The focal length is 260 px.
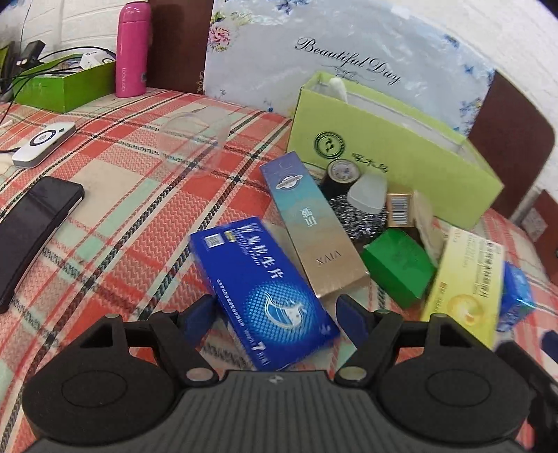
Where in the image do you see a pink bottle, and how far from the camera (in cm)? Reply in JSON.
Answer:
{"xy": [133, 49], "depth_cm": 32.4}

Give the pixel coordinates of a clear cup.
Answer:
(195,139)

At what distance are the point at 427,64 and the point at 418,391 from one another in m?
0.44

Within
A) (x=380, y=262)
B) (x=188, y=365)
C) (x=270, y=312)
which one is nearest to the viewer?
(x=188, y=365)

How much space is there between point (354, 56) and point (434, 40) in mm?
140

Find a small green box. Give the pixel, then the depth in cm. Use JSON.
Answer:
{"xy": [398, 268], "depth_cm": 18.8}

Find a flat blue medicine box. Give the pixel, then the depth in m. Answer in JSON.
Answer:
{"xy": [265, 293], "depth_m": 0.144}

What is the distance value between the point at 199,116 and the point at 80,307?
0.30 m

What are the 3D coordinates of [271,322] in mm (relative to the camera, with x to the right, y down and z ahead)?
(-2, 46, 132)

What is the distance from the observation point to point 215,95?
0.42 m

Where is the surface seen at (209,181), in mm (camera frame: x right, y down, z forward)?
(-65, -54, 244)

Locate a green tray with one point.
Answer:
(62, 83)

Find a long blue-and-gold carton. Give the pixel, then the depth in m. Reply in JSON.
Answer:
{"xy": [310, 222], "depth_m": 0.191}

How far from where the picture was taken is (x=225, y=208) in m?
0.22

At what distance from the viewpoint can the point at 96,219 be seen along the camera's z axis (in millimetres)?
182

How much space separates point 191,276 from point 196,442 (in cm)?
14.1

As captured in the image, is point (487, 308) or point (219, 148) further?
point (219, 148)

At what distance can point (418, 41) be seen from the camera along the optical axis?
268mm

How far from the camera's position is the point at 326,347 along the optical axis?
153mm

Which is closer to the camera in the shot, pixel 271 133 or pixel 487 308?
pixel 487 308

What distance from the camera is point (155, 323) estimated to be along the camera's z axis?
86 mm

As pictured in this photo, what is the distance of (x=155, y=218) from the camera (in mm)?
198

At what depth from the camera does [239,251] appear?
16.7cm
